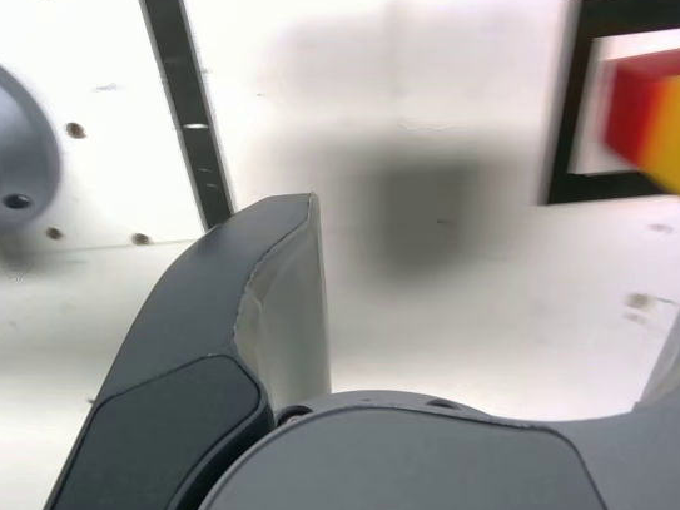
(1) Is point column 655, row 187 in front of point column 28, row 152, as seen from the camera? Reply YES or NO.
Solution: NO.
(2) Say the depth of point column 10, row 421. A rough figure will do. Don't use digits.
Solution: Thirty-eight centimetres.
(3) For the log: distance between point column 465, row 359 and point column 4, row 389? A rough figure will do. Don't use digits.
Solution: Thirty-four centimetres.
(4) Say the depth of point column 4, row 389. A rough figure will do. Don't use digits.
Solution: Thirty-six centimetres.
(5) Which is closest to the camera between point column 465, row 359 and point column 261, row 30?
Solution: Point column 261, row 30.
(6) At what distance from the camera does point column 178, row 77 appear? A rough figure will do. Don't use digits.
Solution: Twenty-three centimetres.
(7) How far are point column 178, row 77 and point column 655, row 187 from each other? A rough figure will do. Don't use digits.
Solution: Twenty-six centimetres.
